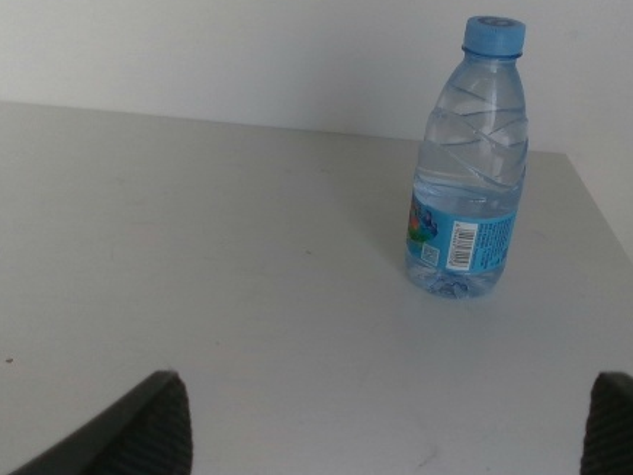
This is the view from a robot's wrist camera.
As the crow flies, the point at (203,112) to the grey table located at (183,254) is 239 mm.
The grey table located at (183,254) sits 443 mm from the camera.
Relative to the camera, the point at (5,199) sits at a depth of 491 mm.
In terms of distance to the camera, between the point at (598,12) and the point at (339,440) the larger belongs to the point at (598,12).
In this photo, of the point at (203,112) and the point at (234,198), the one closer to the camera is the point at (234,198).
The distance from the camera to the point at (219,157) is 574 mm.
In this image, the depth of the point at (315,147) is roughly 606 mm.
